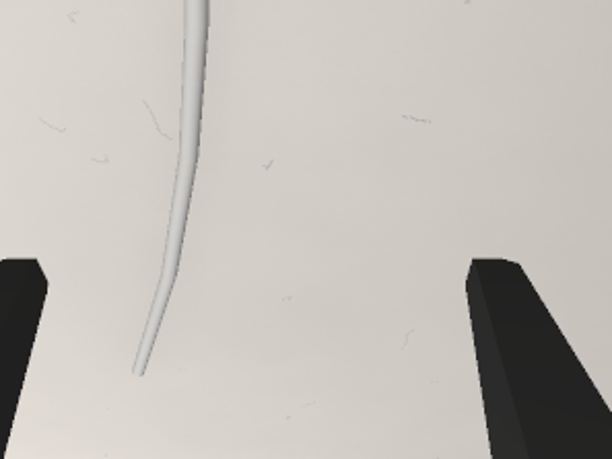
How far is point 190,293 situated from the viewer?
0.581 ft

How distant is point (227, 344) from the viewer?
198 millimetres

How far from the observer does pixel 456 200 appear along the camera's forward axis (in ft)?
0.475

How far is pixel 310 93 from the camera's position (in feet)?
0.403

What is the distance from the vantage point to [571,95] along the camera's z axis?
0.121 meters

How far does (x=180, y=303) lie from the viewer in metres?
0.181

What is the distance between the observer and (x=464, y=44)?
11.3cm

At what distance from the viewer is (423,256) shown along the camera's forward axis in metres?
0.161
